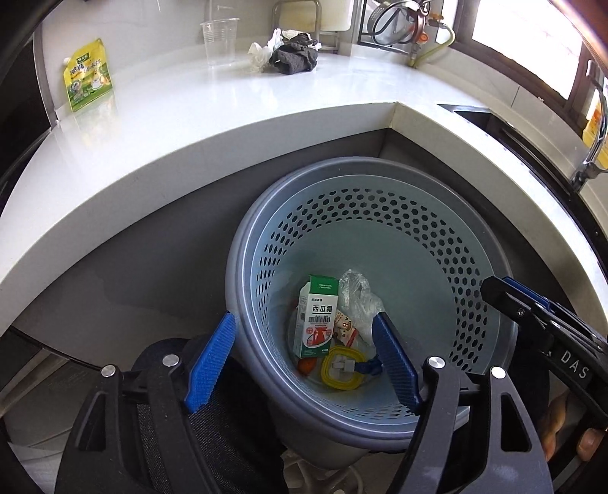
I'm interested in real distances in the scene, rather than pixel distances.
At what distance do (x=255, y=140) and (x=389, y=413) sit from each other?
0.239 m

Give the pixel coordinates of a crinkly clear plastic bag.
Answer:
(355, 296)

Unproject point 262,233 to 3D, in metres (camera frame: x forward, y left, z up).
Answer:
(0.191, 0.034, 0.017)

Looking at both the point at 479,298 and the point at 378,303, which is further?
the point at 378,303

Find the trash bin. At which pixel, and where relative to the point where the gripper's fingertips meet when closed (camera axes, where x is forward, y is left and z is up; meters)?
(243, 266), offset (0.024, 0.041, 0.026)

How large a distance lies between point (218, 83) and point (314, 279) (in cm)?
30.8

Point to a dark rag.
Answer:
(294, 57)

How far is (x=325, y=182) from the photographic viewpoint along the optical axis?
0.231 m

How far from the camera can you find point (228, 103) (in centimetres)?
16.0

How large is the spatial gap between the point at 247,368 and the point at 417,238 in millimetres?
258

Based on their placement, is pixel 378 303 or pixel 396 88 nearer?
pixel 396 88

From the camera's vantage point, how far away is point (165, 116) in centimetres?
14.9

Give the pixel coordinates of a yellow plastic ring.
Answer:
[342,371]

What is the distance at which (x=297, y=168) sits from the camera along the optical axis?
0.210m

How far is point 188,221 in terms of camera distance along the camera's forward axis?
0.165 meters

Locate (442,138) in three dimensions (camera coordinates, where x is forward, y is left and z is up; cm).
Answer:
(19.0, -14.5, 12.1)

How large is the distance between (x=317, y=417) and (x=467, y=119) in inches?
18.59

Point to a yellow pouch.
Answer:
[88,76]

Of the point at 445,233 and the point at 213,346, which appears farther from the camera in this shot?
the point at 445,233

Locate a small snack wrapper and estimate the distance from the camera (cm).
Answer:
(343, 328), 36.3 cm

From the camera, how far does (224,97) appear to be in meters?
0.171

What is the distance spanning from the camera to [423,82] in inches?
14.00

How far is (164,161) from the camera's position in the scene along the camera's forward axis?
115 mm
